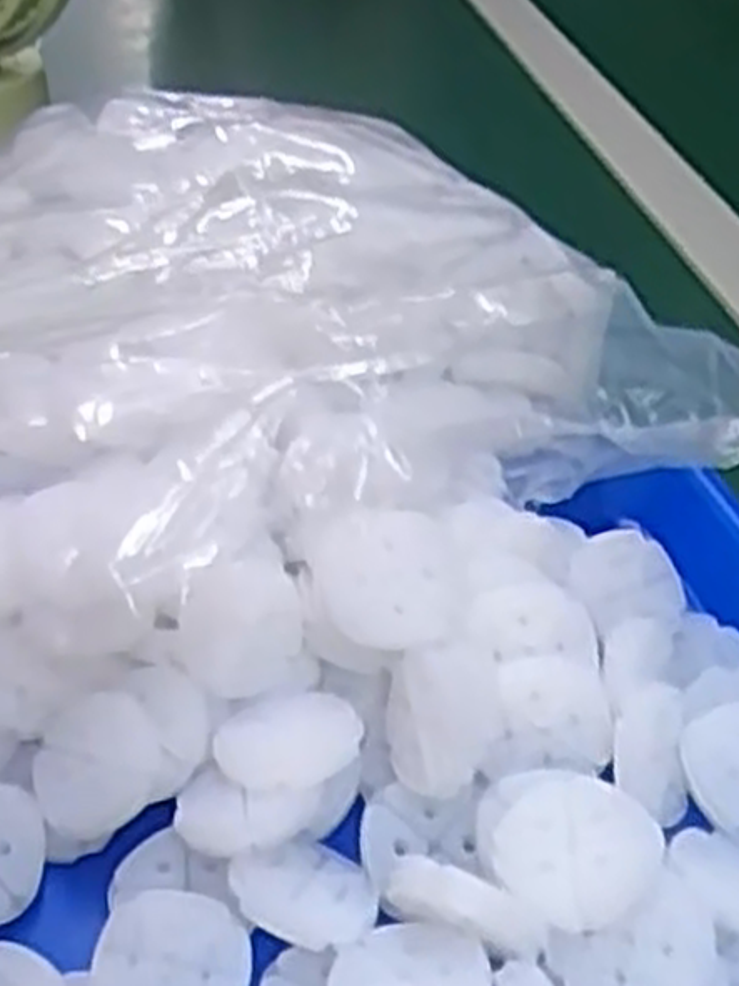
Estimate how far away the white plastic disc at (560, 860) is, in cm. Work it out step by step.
Edges: (477, 850), (665, 850)
Physical size ≈ 4.4 cm
Apparent size = 665 − 477 = 188 px
Focal length ≈ 1260 px
Distance from the camera = focal length × physical size / apparent size = 1260 × 4.4 / 188 = 29.5 cm
